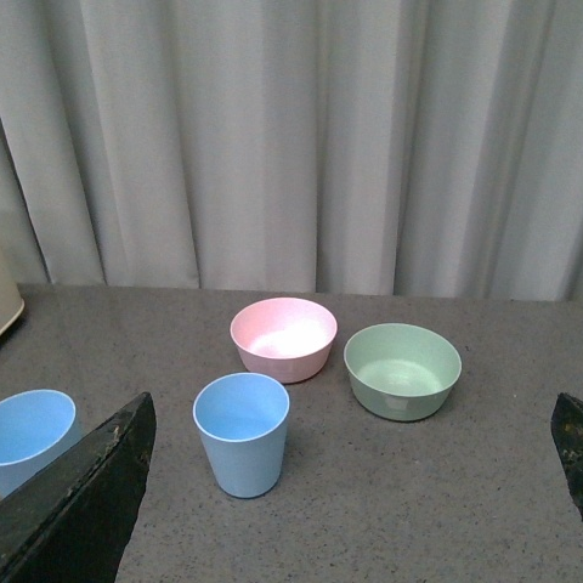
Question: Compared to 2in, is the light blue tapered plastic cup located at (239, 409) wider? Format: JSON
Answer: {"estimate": true}

